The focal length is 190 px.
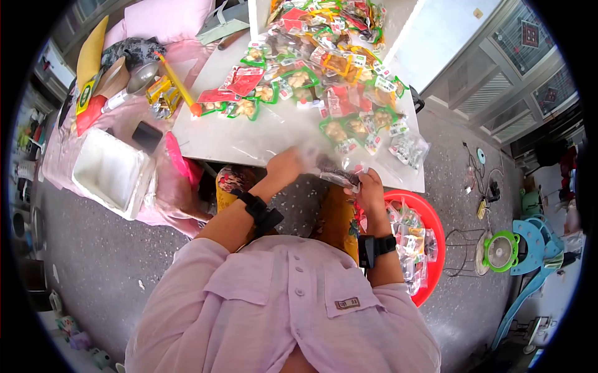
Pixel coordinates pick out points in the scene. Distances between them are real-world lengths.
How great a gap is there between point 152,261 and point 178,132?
81.1 cm

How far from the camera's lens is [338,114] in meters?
0.486

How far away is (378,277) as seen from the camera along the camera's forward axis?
34.3 centimetres

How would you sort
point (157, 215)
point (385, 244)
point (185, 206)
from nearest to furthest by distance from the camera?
point (385, 244)
point (157, 215)
point (185, 206)

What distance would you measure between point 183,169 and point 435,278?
123.2 centimetres

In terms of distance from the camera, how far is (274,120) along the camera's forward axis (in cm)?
48.6

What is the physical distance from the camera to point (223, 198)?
467 mm

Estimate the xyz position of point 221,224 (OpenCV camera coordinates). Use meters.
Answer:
(-0.134, 0.064, 0.305)

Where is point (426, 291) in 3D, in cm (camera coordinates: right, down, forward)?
(68.2, 56.4, 73.7)

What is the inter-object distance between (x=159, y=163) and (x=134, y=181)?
10.6 centimetres

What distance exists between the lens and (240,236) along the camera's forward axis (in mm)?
322

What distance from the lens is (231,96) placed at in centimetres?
47.8

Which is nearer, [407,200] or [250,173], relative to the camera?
[250,173]

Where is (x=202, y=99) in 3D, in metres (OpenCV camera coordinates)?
(-0.285, -0.258, 0.463)

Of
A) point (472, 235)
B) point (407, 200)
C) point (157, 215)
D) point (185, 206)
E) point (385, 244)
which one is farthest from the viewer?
point (472, 235)

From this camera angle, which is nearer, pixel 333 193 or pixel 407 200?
pixel 333 193

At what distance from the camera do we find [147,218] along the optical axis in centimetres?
47.3

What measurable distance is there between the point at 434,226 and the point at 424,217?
0.263 feet

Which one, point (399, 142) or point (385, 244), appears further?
point (399, 142)

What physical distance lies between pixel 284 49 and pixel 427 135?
3.936 ft

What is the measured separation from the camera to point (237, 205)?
0.336 m

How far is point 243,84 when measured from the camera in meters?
0.503

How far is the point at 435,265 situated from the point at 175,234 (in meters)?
1.394
